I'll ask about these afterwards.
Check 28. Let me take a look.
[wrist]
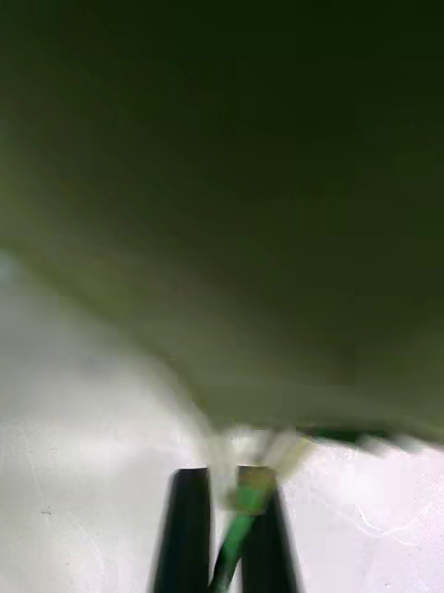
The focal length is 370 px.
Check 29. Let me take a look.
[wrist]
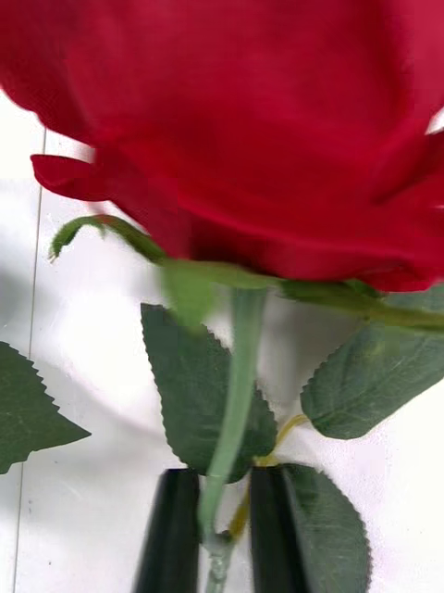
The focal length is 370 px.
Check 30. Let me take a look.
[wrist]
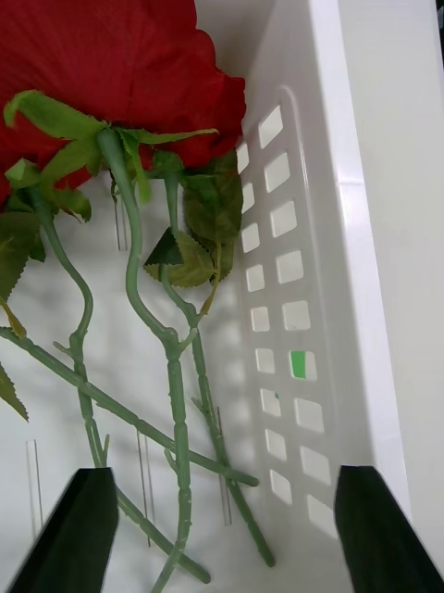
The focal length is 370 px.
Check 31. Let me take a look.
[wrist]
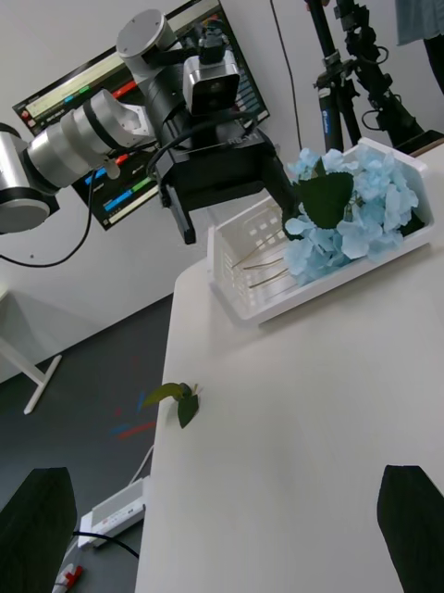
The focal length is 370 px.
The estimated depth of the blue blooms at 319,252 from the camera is 22.4 in.
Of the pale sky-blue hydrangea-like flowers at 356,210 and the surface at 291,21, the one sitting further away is the surface at 291,21.
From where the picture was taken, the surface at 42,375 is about 111.2 in away.
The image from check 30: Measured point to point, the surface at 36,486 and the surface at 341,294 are 7.6 in apart.
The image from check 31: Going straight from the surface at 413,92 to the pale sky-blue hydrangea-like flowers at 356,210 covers 78.8 in.
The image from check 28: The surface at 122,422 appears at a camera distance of 4.6 in.
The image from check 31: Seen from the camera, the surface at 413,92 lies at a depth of 78.2 in.
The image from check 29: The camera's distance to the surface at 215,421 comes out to 3.7 in.
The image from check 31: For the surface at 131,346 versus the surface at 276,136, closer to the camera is the surface at 276,136.
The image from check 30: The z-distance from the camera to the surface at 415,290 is 11.7 in.
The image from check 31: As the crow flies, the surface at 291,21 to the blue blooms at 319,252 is 73.9 in.
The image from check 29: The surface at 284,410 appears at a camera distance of 4.2 in.
